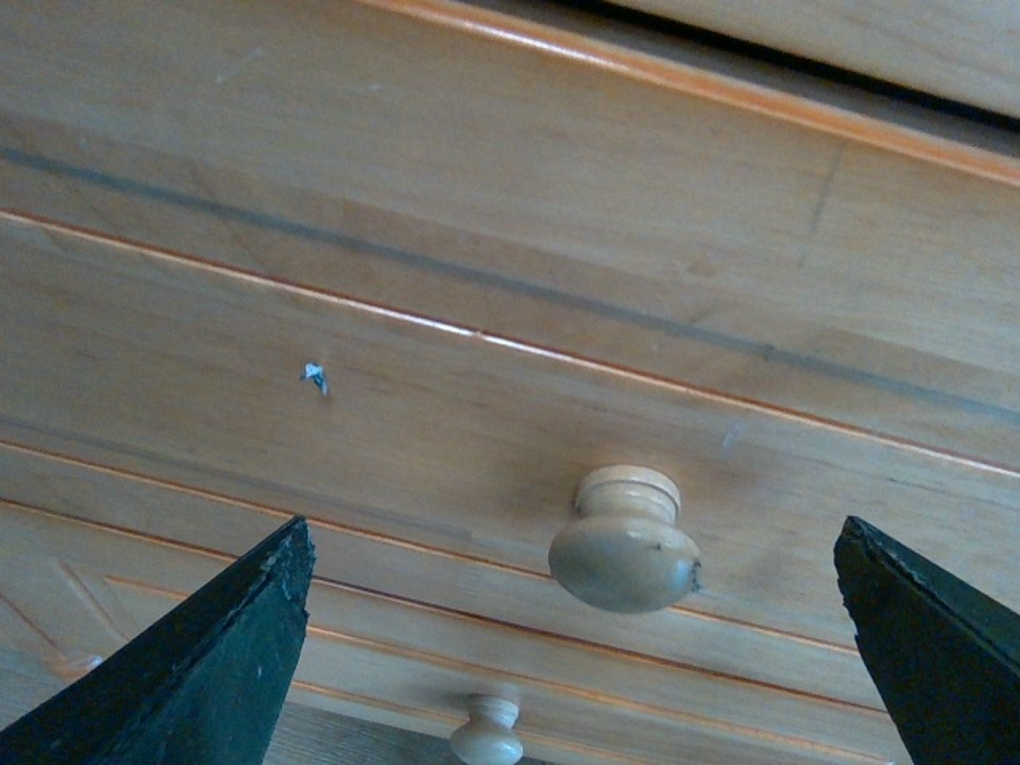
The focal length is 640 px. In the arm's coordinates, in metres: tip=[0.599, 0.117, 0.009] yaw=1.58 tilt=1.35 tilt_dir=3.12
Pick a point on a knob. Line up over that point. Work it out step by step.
Knob: at (625, 558)
Spot straight below the gripper: (555, 544)
Error right in the picture ~ 0.011 m
Error up in the picture ~ -0.003 m
Picture right, in the arm's axes = (cos(yaw), sin(yaw)) = (cos(1.58), sin(1.58)) = (-0.009, 1.000)
Picture up, in the arm's axes = (-sin(yaw), cos(yaw)) = (-1.000, -0.009)
Move = error right * picture right + error up * picture up = 0.011 * (-0.009, 1.000) + (-0.003) * (-1.000, -0.009) = (0.003, 0.011) m
Goal = tip + move = (0.599, 0.117) + (0.003, 0.011) = (0.602, 0.128) m
Distance to move = sqrt(0.003**2 + 0.011**2) = 0.011 m
Lined up before the move (within 0.02 m)? 0.011 < 0.02, so yes
